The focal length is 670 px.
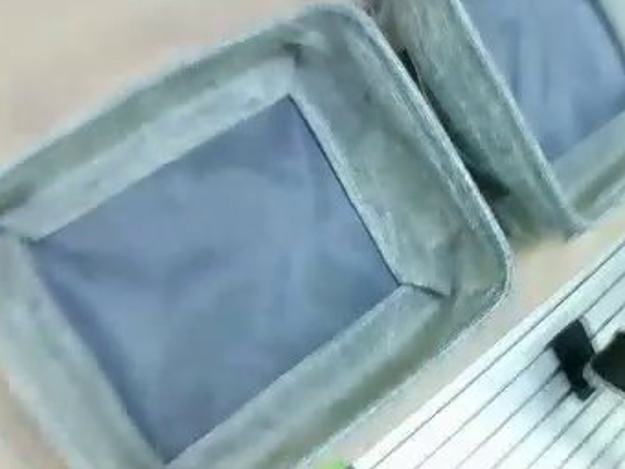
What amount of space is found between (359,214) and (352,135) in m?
0.056

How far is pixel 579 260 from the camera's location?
546mm

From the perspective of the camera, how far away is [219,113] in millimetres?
438

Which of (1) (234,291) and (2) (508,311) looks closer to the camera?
(1) (234,291)

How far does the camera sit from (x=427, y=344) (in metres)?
0.424

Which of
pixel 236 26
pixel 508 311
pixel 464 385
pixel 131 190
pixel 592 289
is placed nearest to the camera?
pixel 131 190

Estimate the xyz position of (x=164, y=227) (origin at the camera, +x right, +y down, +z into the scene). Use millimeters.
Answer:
(-95, -6, 420)

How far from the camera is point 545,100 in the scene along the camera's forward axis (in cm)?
53.7

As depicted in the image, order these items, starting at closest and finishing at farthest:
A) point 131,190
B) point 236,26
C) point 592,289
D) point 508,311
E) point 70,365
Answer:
point 70,365 → point 131,190 → point 236,26 → point 508,311 → point 592,289

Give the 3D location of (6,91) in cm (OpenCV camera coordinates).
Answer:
(-20.4, -9.6, 40.4)

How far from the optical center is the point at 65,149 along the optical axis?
0.354 metres

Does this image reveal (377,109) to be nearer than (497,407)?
Yes

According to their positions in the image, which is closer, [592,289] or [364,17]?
[364,17]

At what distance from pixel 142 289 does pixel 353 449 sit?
18.1 centimetres

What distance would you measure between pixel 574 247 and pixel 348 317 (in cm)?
22.6

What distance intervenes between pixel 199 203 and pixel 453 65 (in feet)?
0.615

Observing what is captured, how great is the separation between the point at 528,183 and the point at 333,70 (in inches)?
6.05

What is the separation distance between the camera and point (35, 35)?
1.359ft

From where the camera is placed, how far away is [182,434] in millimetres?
402

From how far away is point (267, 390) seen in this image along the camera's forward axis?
426 millimetres

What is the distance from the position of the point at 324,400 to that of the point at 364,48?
0.229 metres

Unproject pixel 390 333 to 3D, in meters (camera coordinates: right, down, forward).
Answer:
(0.053, 0.068, 0.454)

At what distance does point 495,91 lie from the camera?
40.9 centimetres
